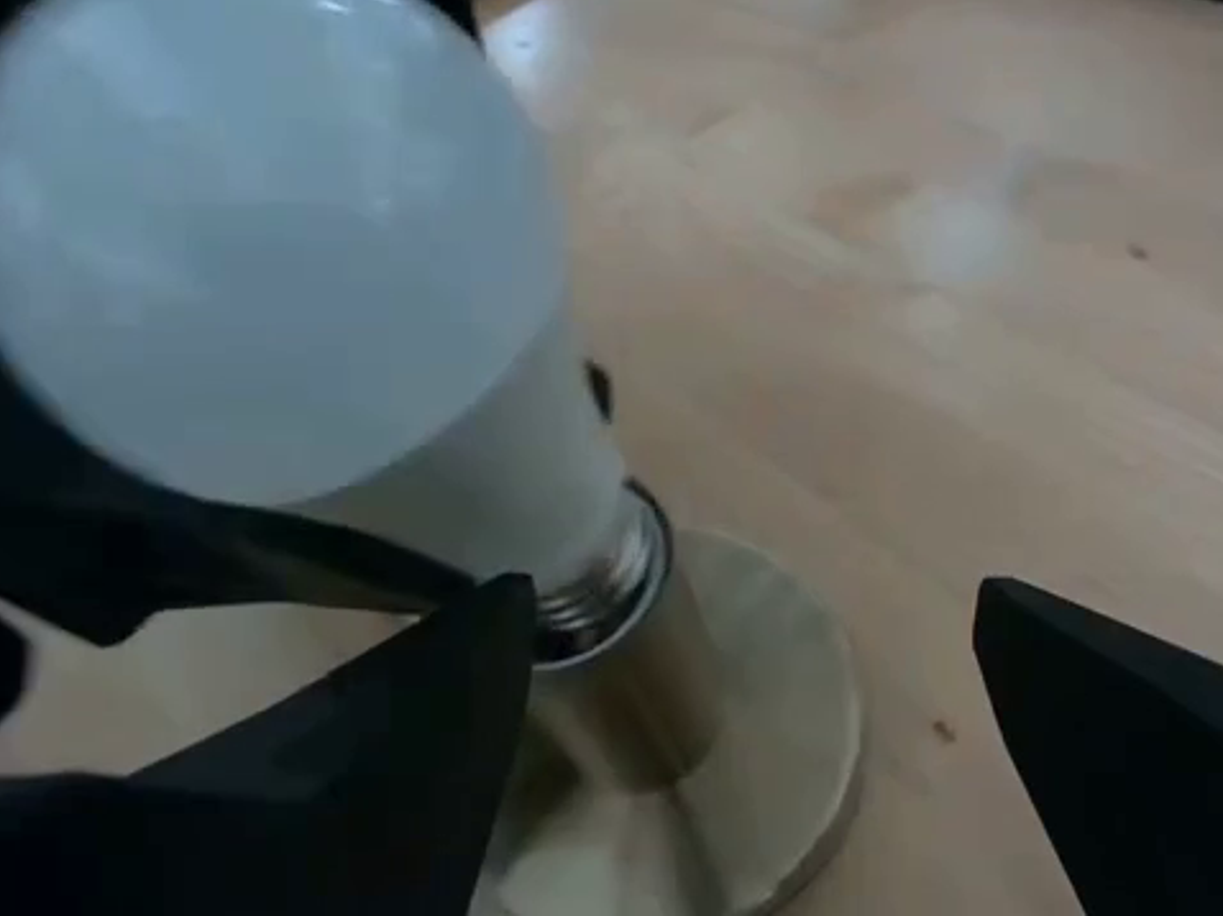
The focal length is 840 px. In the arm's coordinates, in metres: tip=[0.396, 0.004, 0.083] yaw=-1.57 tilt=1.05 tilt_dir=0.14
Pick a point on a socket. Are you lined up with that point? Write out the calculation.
Socket: at (676, 699)
Where the gripper would land if it went straight down: (823, 786)
Error right in the image ≈ -0.024 m
Error up in the image ≈ 0.008 m
Image right, in the arm's axes = (cos(yaw), sin(yaw)) = (cos(-1.57), sin(-1.57)) = (0.001, -1.000)
Image up, in the arm's axes = (-sin(yaw), cos(yaw)) = (1.000, 0.001)
Move = error right · image right + error up · image up = -0.024 · (0.001, -1.000) + 0.008 · (1.000, 0.001) = (0.008, 0.024) m
Goal = tip + move = (0.396, 0.004) + (0.008, 0.024) = (0.404, 0.028) m
Length of the move = √(0.008² + 0.024²) = 0.025 m
Lined up (within 0.02 m)? 0.025 ≥ 0.02, so no
